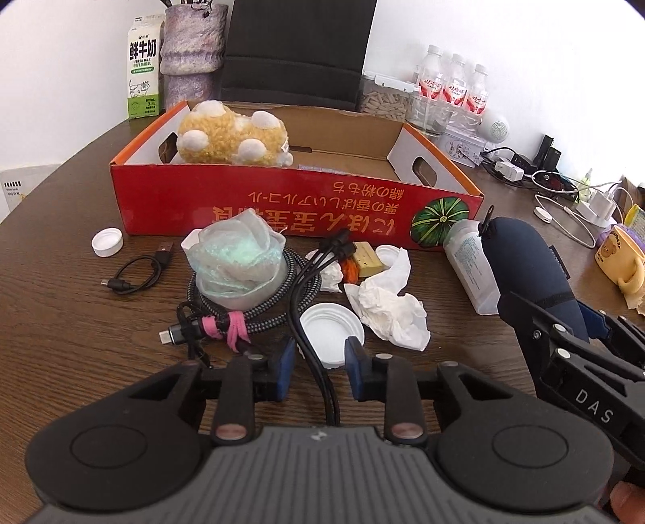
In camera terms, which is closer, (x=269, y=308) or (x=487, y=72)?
(x=269, y=308)

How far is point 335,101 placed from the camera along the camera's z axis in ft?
1.62

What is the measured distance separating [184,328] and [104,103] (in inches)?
27.39

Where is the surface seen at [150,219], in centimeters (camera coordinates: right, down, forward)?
(-14.3, -4.2, 22.3)

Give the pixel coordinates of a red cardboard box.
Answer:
[258, 206]

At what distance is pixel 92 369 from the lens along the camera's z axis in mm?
141

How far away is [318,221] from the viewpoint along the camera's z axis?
0.806 feet

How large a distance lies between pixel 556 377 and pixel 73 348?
0.885 ft

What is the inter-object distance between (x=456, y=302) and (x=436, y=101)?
1.608 ft

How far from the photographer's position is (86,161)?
0.34 m

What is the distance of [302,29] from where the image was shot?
40.2 cm

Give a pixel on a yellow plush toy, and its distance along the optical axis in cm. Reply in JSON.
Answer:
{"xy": [232, 139], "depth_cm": 22.6}

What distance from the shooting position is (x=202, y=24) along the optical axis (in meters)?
0.37

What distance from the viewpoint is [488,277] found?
0.22m

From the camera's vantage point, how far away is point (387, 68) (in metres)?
0.54

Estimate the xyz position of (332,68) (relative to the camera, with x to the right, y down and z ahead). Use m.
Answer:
(0.022, -0.360, 0.451)

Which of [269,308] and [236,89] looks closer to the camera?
[269,308]

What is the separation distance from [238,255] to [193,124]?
14.1cm

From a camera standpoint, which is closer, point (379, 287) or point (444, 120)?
point (379, 287)
